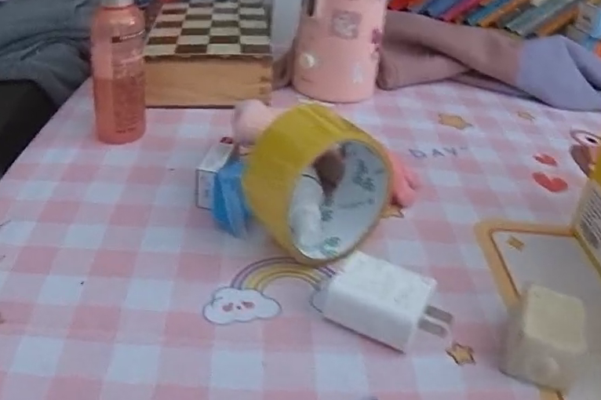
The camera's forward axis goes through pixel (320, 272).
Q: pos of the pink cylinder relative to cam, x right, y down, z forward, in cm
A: (2.4, -24.1, 50.8)
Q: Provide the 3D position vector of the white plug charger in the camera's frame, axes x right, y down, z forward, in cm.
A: (3.1, 1.2, 30.4)
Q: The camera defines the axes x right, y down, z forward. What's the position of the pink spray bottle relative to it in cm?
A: (-15.4, -16.3, 41.1)
